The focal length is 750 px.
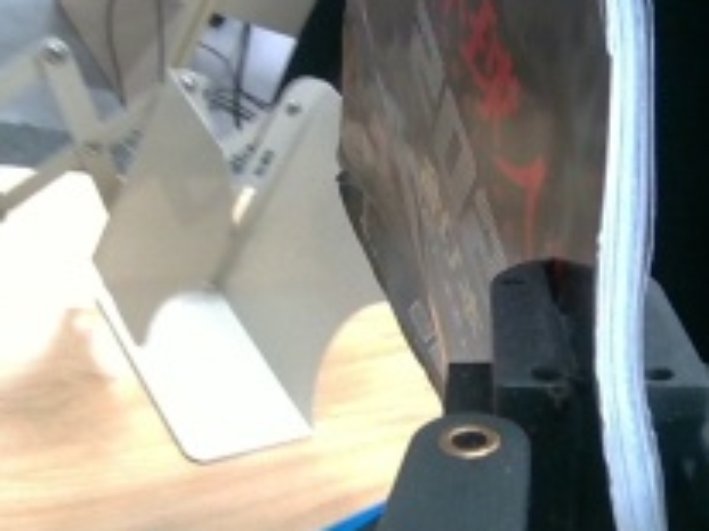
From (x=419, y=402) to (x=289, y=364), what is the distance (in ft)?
0.38

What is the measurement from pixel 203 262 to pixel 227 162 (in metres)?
0.05

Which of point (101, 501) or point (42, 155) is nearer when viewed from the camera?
point (101, 501)

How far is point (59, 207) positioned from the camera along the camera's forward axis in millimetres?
533

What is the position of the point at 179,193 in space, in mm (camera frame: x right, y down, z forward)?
(-87, -37, 405)

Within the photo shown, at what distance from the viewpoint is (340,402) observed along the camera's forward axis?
20.27 inches

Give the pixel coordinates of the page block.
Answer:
(621,296)

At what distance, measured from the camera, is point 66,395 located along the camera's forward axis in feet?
1.37

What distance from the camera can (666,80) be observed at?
1269mm

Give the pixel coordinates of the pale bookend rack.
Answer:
(227, 272)

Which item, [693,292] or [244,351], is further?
[693,292]

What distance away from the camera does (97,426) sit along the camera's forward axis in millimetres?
411

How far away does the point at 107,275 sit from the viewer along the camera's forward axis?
0.46 metres

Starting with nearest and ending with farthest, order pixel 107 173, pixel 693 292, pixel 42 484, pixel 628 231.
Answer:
pixel 628 231
pixel 42 484
pixel 107 173
pixel 693 292

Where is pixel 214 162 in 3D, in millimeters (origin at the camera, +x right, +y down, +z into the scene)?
(-66, -50, 381)

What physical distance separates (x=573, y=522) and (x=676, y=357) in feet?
0.07

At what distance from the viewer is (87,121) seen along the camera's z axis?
40.9 centimetres

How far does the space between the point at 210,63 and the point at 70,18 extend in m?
0.35

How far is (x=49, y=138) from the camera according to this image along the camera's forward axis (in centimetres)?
172.4
